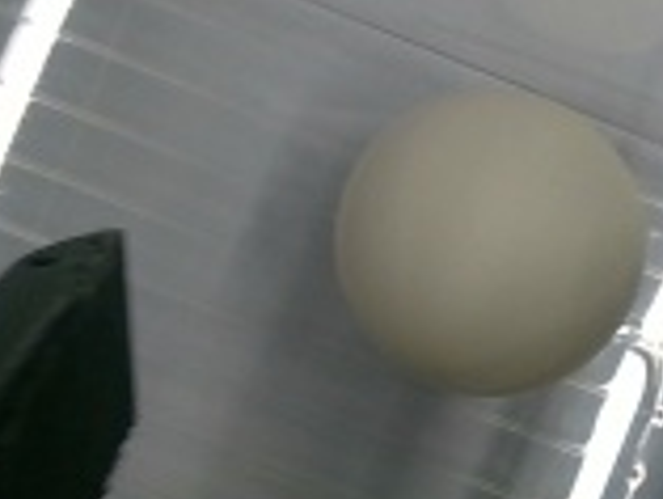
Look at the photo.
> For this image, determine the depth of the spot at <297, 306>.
Looks like 0.151 m.
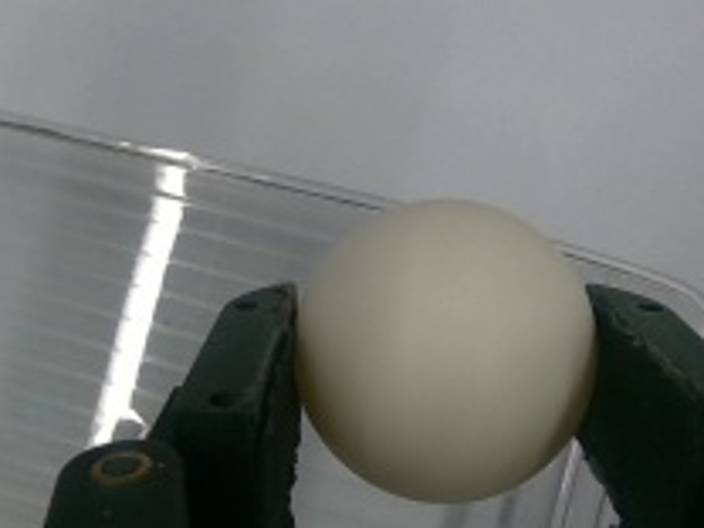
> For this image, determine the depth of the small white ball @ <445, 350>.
Looks like 0.076 m.
